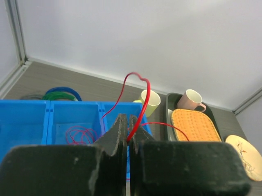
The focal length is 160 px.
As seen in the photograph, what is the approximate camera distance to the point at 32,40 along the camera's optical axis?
0.69m

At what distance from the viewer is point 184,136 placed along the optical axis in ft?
2.01

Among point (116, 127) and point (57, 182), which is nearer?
point (57, 182)

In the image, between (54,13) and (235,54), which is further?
(235,54)

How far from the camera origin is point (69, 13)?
1.989 feet

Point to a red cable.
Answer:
(148, 90)

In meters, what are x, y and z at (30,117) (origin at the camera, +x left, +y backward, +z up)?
(0.315, -0.495, -0.058)

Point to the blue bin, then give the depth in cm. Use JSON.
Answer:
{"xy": [28, 118], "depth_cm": 49.9}

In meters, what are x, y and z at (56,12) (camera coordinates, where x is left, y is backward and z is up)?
(0.284, -0.605, 0.330)

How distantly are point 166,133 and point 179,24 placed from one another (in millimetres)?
433

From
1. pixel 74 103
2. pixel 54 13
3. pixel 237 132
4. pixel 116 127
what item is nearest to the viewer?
pixel 116 127

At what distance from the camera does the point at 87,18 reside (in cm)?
61.9

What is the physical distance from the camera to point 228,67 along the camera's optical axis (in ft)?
2.50

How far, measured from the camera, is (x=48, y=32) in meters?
0.66

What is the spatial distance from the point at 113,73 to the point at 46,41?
1.066 feet

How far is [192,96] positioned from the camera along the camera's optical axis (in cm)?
74.6

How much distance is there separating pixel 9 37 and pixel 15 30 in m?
0.04

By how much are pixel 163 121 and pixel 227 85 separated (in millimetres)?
416

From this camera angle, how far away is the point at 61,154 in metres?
0.03
